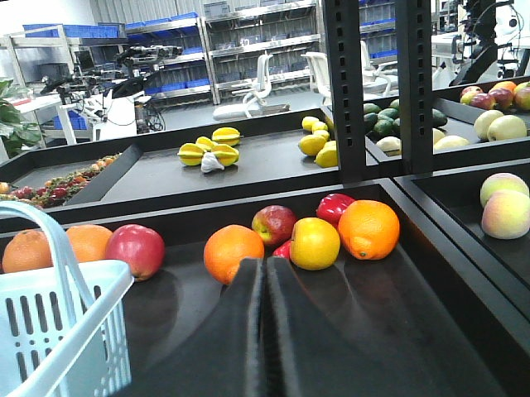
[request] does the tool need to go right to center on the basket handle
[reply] no
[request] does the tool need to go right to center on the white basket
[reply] no
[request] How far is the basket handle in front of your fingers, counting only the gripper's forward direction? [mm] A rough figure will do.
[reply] 197
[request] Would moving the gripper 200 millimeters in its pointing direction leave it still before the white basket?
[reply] no
